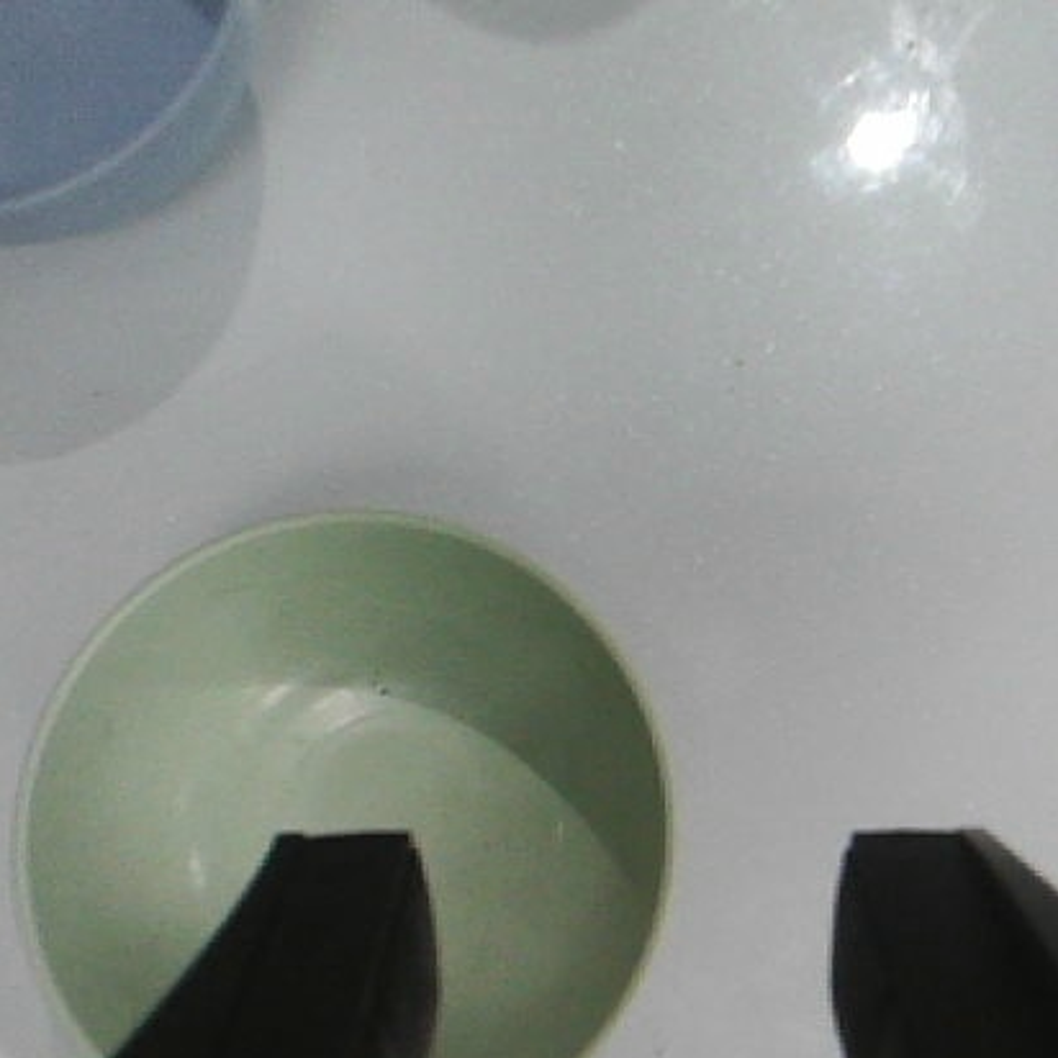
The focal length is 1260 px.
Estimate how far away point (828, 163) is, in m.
0.33
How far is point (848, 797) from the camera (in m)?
0.31
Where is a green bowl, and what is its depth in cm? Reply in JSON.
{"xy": [329, 674], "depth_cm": 30.6}
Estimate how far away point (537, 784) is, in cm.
30.0
